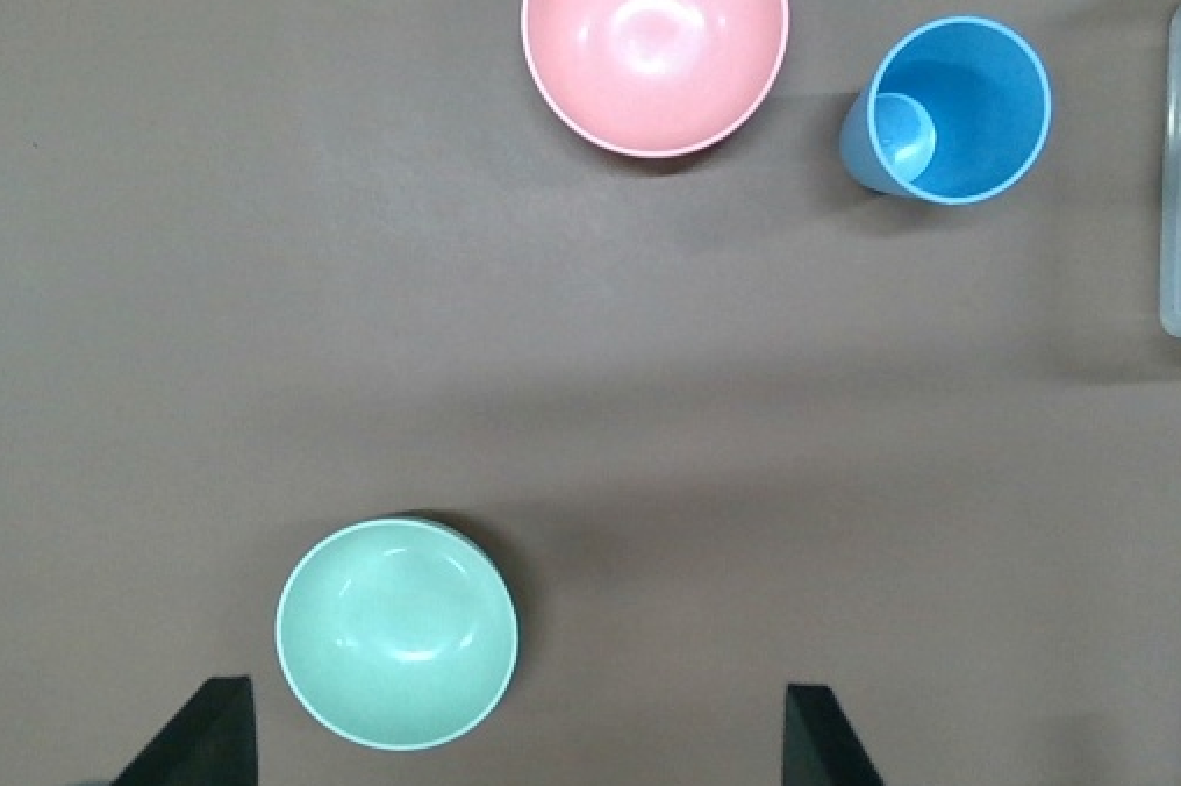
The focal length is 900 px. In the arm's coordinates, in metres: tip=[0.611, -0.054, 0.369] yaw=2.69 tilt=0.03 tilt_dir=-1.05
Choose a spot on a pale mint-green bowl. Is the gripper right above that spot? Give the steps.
Pale mint-green bowl: at (398, 626)
Spot straight below the gripper: (580, 415)
Gap right in the image ≈ -0.110 m
Gap up in the image ≈ -0.128 m
Image right, in the arm's axes = (cos(yaw), sin(yaw)) = (cos(2.69), sin(2.69)) = (-0.900, 0.436)
Image up, in the arm's axes = (-sin(yaw), cos(yaw)) = (-0.436, -0.900)
Move = gap right · image right + gap up · image up = -0.110 · (-0.900, 0.436) + (-0.128) · (-0.436, -0.900) = (0.155, 0.067) m
Target = tip + move = (0.611, -0.054) + (0.155, 0.067) = (0.766, 0.013) m
Length of the move = √(0.155² + 0.067²) = 0.169 m
Lined up (within 0.02 m)? 0.169 ≥ 0.02, so no
